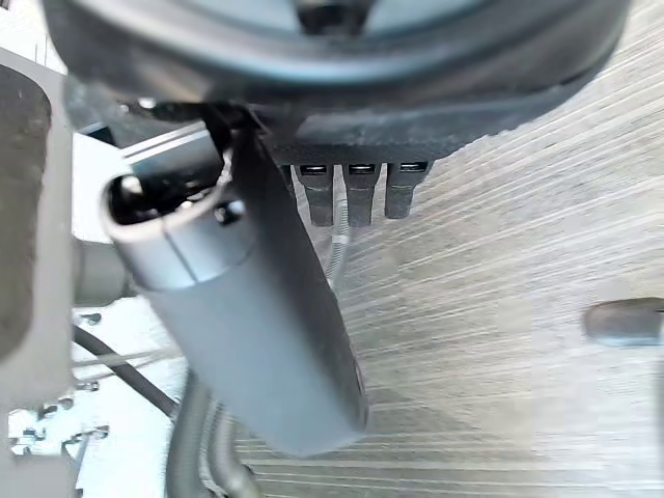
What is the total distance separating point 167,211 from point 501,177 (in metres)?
0.66

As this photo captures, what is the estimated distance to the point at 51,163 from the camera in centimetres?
26.9

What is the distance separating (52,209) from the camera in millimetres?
260

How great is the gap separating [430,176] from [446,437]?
1.757ft

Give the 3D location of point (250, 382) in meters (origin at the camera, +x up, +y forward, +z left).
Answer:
(-0.025, 0.061, 0.017)

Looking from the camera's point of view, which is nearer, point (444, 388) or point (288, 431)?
point (288, 431)

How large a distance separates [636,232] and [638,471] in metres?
0.37

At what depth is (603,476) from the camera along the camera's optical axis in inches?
19.23

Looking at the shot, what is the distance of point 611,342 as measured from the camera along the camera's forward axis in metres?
0.50

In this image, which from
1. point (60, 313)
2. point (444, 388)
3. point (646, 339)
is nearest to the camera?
point (60, 313)

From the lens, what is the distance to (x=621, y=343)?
0.49m

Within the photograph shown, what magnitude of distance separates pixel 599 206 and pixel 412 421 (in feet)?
1.75

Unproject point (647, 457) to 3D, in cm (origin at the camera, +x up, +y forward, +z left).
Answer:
(-31.2, 46.0, -47.6)

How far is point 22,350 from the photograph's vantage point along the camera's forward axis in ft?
0.69

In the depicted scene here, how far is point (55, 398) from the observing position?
0.22 metres

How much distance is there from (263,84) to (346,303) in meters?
0.74

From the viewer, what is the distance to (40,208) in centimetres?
25.3

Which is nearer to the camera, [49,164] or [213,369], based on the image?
[213,369]

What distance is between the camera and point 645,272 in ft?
1.57

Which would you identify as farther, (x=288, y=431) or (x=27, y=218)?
(x=27, y=218)

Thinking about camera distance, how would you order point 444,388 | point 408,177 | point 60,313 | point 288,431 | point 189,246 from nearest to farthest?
1. point 189,246
2. point 288,431
3. point 408,177
4. point 60,313
5. point 444,388

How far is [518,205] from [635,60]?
11.36 inches

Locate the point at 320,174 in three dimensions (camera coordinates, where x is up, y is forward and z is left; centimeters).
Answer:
(2.9, 11.6, 0.6)
